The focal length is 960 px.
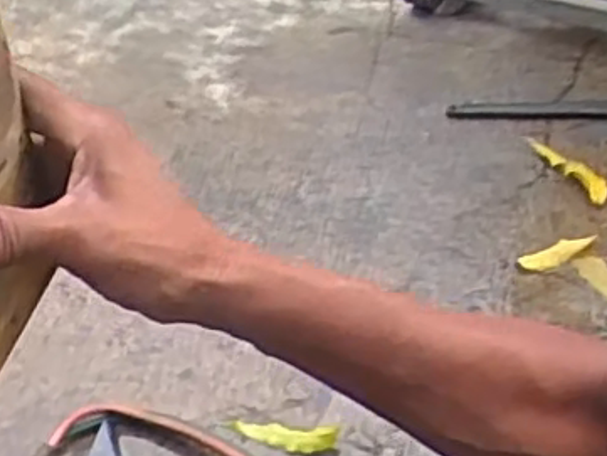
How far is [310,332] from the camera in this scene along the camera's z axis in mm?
436

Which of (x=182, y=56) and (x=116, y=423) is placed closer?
(x=116, y=423)

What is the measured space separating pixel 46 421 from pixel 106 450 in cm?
12.8

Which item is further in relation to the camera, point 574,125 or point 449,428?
point 574,125

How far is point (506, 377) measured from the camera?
45.0 cm

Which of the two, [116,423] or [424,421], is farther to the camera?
[116,423]

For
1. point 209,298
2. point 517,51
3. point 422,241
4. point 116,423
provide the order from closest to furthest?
1. point 209,298
2. point 116,423
3. point 422,241
4. point 517,51

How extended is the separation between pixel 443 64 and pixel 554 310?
52.9 centimetres

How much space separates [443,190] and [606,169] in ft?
0.728

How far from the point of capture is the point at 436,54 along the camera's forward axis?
4.993 ft

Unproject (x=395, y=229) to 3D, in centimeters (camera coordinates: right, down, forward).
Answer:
(12.2, 0.2, 125.8)

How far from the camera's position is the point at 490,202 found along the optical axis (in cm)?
126.4

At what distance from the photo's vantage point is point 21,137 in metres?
0.411

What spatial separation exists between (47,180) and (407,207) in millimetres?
887

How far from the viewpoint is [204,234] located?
416mm

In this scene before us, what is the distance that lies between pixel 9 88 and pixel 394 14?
4.170 ft

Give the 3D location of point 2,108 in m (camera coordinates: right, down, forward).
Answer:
(-0.123, -0.049, 0.394)

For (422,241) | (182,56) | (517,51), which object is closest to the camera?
(422,241)

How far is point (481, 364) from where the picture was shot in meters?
0.450

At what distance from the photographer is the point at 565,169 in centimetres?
128.1

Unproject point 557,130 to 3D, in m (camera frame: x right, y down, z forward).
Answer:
(0.359, -0.138, 1.341)

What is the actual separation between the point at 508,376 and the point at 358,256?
78.1 cm

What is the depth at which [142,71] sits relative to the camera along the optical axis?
162.3cm
